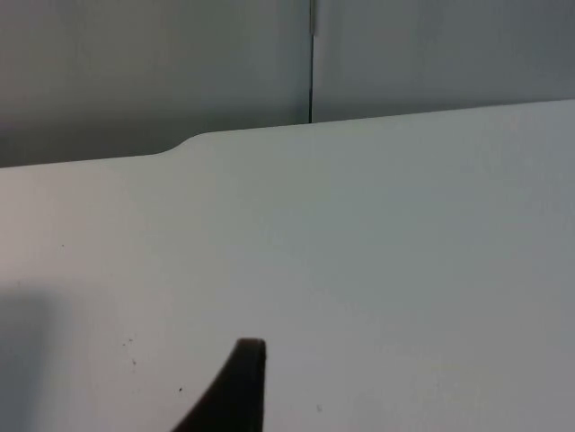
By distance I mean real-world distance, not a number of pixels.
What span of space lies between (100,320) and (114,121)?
27.6 centimetres

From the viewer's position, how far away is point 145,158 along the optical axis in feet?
1.945

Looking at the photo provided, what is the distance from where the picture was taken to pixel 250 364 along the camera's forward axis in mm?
102

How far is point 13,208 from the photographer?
0.539 m

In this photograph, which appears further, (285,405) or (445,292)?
(445,292)

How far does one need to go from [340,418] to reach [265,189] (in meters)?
0.250

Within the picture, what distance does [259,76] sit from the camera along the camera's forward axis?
61.4 centimetres

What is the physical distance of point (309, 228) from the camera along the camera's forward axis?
1.694 ft

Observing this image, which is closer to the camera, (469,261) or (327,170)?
(469,261)

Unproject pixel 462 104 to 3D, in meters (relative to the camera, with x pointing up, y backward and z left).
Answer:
(0.154, -0.669, -0.213)

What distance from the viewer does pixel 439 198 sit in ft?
1.780

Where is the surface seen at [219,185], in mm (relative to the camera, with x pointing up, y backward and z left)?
(47, -561, 68)

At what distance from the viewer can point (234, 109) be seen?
641 millimetres

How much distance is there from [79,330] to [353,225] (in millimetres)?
256

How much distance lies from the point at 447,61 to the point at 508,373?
368 millimetres

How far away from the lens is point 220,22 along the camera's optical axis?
1.857 feet

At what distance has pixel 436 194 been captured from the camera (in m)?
0.547

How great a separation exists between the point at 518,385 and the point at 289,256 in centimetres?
20.9

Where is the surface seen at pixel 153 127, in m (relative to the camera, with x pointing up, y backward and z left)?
(0.122, -0.645, 0.156)

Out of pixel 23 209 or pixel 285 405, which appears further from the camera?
pixel 23 209

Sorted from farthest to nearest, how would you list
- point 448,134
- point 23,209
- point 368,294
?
point 448,134
point 23,209
point 368,294

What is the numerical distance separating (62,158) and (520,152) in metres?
0.523

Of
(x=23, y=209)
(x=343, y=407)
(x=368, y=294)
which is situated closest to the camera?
(x=343, y=407)
